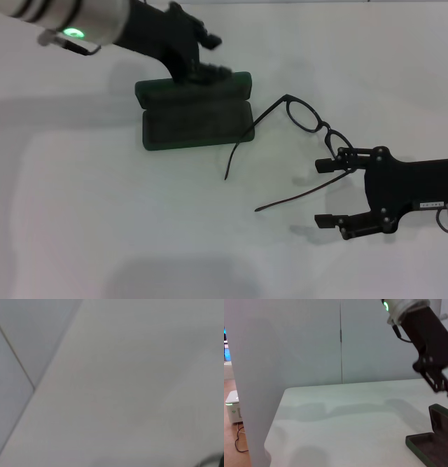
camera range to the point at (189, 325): 579 mm
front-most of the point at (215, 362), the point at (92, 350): The point at (215, 362)
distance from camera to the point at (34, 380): 528 mm
